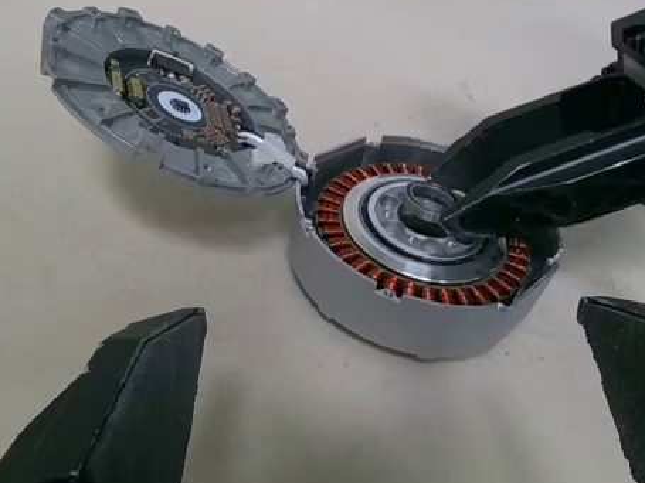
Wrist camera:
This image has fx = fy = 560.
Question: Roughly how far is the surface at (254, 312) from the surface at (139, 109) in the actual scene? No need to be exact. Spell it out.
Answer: Three inches

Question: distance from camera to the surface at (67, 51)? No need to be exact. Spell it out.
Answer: Six inches

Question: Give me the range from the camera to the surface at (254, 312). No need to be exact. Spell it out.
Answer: Seven inches

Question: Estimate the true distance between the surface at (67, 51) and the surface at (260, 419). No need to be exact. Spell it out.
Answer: Four inches

